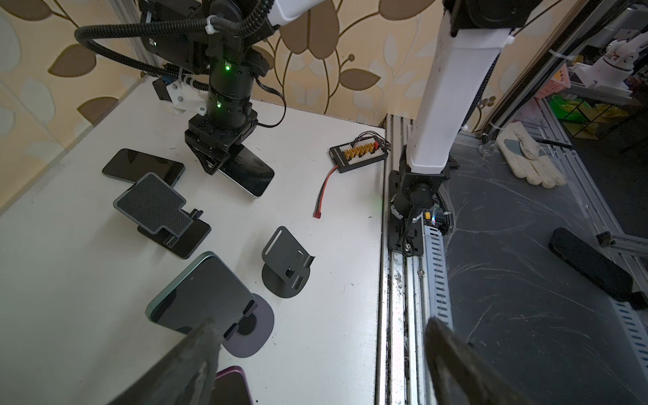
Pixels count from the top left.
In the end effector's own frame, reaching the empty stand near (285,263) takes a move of 5.8 centimeters to the left, 14.7 centimeters down and 20.5 centimeters forward.
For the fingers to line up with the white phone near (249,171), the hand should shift 14.1 centimeters to the left.
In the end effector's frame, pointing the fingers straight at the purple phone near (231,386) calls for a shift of 8.9 centimeters to the left and 15.9 centimeters down.
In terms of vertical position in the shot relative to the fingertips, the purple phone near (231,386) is further down.
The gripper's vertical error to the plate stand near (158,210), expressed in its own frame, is 8.1 centimeters down.
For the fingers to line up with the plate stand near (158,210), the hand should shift 25.3 centimeters to the left.
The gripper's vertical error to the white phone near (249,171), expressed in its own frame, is 6.0 centimeters down.
